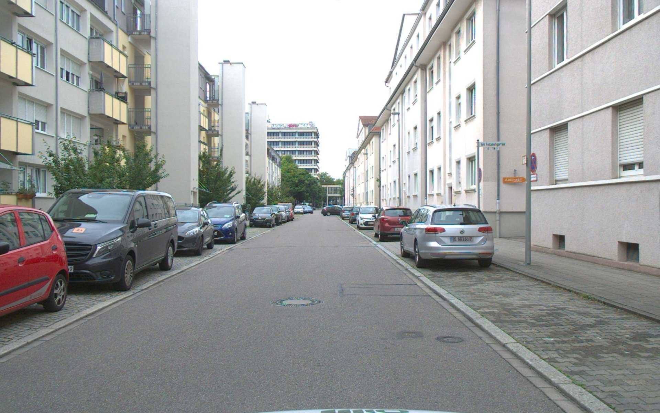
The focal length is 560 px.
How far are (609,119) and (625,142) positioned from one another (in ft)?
2.12

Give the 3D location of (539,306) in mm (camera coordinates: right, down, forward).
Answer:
(2992, 1445, 8134)

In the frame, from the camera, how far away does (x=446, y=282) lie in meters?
10.8

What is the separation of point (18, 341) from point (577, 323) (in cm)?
674

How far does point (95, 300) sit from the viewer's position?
30.3 ft

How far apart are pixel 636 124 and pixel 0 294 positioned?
11638 millimetres

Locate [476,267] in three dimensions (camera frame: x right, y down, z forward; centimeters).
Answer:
(331, 144, 1301)

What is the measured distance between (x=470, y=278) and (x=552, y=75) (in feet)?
23.3

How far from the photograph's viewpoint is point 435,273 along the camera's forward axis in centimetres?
1209

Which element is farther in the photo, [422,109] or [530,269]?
[422,109]

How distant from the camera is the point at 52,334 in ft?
22.8

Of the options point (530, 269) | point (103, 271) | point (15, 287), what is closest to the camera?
point (15, 287)

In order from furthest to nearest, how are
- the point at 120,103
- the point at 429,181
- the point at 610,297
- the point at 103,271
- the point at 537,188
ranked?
the point at 429,181, the point at 120,103, the point at 537,188, the point at 103,271, the point at 610,297

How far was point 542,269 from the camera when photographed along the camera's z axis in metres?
11.9

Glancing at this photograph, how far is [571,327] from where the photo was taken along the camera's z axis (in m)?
6.76

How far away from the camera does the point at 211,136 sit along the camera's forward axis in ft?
209

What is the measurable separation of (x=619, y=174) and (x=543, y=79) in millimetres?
4756

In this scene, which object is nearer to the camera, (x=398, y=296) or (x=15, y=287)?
(x=15, y=287)

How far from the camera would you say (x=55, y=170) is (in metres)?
22.5

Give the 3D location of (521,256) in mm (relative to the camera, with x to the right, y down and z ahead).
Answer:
(4935, 1345, 14695)

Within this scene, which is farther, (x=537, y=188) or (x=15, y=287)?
(x=537, y=188)

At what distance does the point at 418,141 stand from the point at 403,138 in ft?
24.5

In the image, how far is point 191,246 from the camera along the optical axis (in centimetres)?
1716
